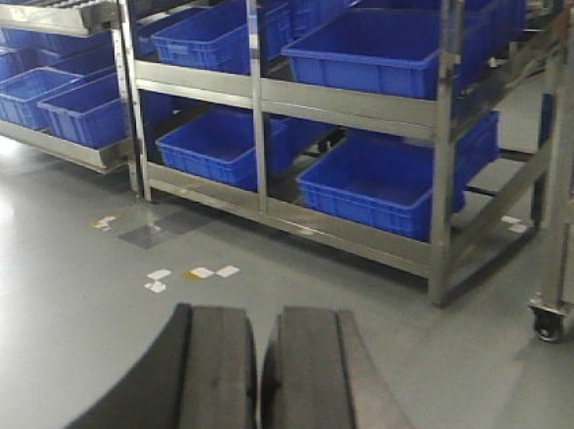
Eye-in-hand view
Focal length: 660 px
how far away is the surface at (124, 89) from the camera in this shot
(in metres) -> 2.44 m
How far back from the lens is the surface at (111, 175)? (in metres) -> 2.90 m
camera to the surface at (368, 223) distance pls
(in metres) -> 1.90 m
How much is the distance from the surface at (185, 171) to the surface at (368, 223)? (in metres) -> 0.78 m
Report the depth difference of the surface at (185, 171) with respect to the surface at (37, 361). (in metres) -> 0.71 m
